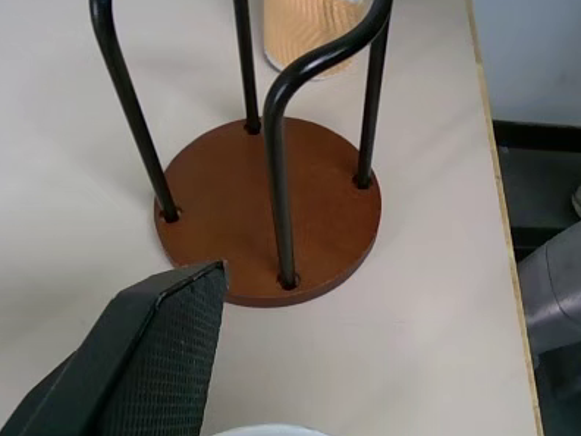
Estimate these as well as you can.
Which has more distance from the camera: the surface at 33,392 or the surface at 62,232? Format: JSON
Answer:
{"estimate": "surface at 62,232"}
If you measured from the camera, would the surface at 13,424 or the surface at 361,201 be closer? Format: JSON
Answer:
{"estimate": "surface at 13,424"}
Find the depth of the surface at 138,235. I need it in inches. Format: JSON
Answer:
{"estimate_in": 10.8}
